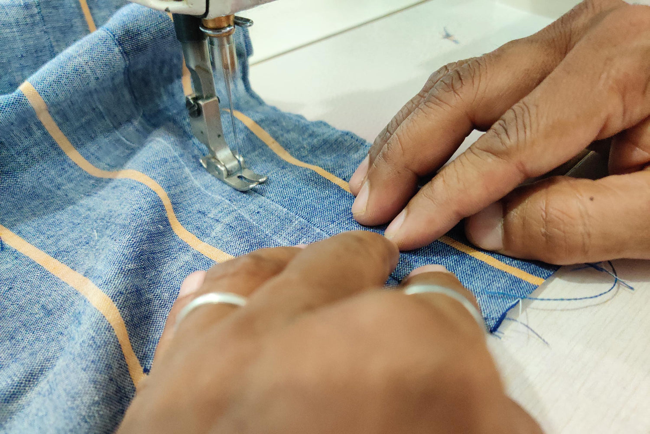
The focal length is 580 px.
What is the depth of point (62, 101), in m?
0.19
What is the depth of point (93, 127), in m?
0.20
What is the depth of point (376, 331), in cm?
10.0
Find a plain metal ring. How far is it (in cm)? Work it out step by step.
Position in the image: (448, 294)
Edges: (409, 285), (482, 316)
Size in pixels = sqrt((482 - 409)**2 + (316 - 285)**2) = 79 px
Actual size ~ 1.8 cm
Depth = focal length * actual size / size in pixels = 580 * 1.8 / 79 = 13.2 cm
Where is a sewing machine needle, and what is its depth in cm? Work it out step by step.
Position in the image: (229, 79)
Edges: (227, 36), (240, 169)
Size in pixels = sqrt((240 - 227)**2 + (169 - 36)**2) = 134 px
Actual size ~ 3.8 cm
Depth = focal length * actual size / size in pixels = 580 * 3.8 / 134 = 16.4 cm
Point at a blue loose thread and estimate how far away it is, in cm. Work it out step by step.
Position in the image: (576, 298)
Edges: (487, 292), (628, 284)
Size in pixels = sqrt((628 - 487)**2 + (292 - 284)**2) = 141 px
Actual size ~ 4.0 cm
Depth = focal length * actual size / size in pixels = 580 * 4.0 / 141 = 16.5 cm
